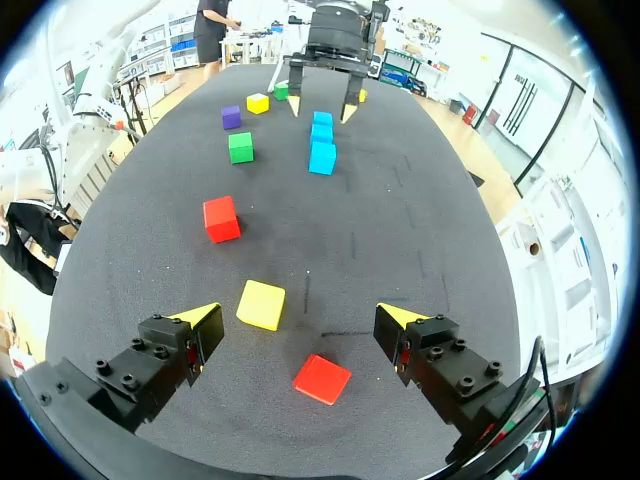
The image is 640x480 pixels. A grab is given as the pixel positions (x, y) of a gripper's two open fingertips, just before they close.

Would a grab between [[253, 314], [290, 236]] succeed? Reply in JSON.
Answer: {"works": false, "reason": "finger_hits_object"}

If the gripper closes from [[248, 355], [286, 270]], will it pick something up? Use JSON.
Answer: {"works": true}

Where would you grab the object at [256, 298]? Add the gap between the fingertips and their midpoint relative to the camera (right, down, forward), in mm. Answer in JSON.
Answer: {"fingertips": [[233, 301], [294, 317]], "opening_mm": 53, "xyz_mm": [-35, 63, 163]}

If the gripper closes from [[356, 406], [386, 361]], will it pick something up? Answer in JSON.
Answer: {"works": false, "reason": "misses"}

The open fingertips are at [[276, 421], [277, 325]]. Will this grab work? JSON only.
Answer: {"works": false, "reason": "slips"}

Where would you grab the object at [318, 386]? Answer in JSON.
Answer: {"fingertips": [[289, 361], [346, 390]]}

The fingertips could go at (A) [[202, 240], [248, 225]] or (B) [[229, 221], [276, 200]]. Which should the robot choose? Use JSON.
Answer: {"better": "A", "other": "finger_hits_object"}

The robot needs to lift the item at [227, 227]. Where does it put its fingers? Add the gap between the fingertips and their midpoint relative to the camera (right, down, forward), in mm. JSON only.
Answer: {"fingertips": [[200, 230], [248, 219]], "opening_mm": 52, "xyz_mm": [-83, -8, 202]}

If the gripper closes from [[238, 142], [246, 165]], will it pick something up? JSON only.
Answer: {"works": true}

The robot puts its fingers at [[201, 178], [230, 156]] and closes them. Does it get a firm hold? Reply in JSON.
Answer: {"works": false, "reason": "finger_hits_object"}

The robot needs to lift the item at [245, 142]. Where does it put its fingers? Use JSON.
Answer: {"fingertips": [[223, 156], [260, 151]]}

